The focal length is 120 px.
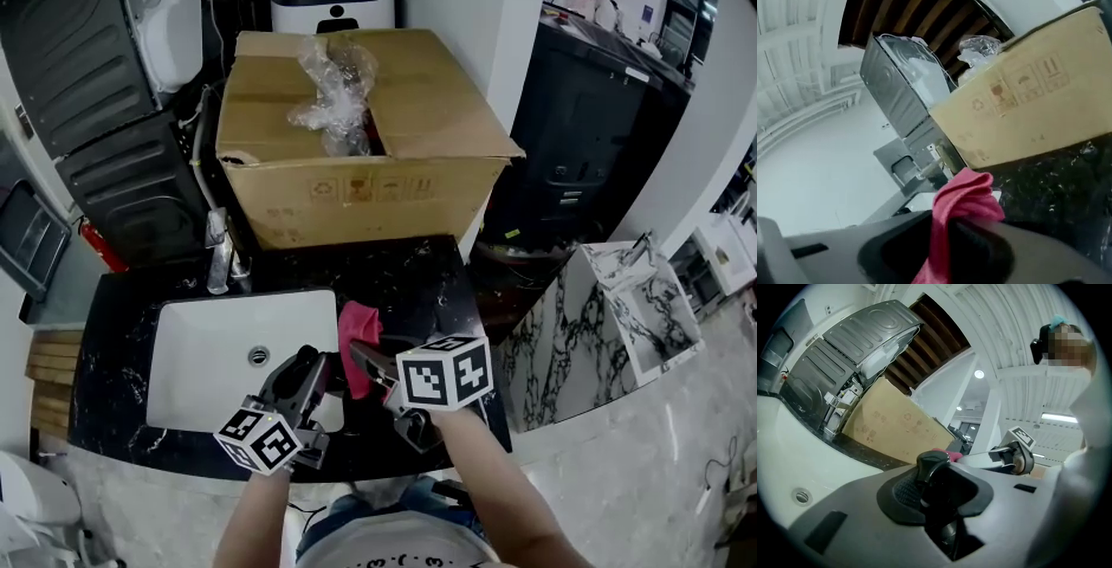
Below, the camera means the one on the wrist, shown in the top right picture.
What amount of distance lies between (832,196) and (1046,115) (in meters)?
2.581

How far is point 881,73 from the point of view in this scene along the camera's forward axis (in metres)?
0.858

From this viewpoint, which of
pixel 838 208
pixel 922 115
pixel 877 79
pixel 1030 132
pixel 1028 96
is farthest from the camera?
pixel 838 208

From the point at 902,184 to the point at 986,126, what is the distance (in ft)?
6.820

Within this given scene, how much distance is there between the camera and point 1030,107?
8.58 inches

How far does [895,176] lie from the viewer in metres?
2.087

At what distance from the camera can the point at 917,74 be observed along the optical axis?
81.3 centimetres

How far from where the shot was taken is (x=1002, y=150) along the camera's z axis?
1.052ft

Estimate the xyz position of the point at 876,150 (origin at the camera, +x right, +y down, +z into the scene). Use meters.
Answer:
(-1.077, 0.145, 2.154)

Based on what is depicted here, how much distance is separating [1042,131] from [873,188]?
93.67 inches

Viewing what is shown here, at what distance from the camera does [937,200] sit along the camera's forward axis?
9.9cm

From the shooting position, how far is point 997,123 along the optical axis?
0.286m

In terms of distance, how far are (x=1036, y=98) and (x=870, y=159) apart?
244.8 centimetres

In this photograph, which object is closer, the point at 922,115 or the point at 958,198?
the point at 958,198

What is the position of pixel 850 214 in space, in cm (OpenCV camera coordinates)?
(-145.1, 118.0, 162.5)

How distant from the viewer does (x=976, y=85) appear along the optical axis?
0.263 metres

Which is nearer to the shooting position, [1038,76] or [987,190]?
[987,190]

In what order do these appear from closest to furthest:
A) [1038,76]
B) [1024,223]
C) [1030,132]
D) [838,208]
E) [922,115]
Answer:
[1024,223], [1038,76], [1030,132], [922,115], [838,208]

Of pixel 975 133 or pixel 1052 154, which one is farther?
pixel 975 133

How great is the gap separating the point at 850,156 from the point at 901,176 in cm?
99.5

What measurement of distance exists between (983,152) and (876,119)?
2.622m

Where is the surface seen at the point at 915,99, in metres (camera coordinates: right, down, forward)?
(-0.129, -0.282, 0.794)

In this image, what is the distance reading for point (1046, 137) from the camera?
8.98 inches
